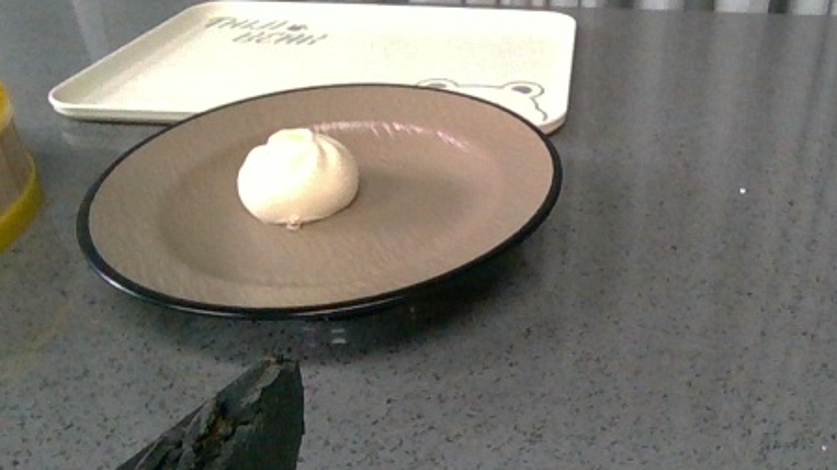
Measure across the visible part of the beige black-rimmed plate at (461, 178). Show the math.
Real span ~ 21.6 cm
Edge pixels: (78, 232), (559, 172)
Span in the image = sqrt((559 - 78)**2 + (232 - 172)**2) = 485 px
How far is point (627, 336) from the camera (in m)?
0.335
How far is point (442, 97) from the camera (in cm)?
45.0
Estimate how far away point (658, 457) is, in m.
0.275
